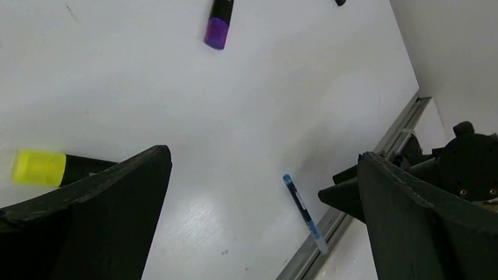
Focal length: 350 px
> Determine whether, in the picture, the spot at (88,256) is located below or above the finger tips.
below
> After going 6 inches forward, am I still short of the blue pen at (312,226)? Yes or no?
no
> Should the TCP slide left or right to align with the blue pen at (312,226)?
right
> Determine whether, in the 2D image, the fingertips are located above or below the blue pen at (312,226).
above
